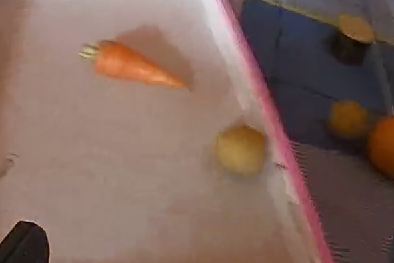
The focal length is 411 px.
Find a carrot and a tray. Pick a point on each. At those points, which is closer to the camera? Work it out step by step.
Carrot: pixel (136, 65), depth ≈ 24.3 cm
Tray: pixel (114, 219), depth ≈ 18.3 cm
Depths: 18.3 < 24.3
Closer: tray
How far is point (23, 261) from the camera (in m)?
0.087
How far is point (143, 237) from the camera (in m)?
0.180
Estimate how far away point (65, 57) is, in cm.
25.6
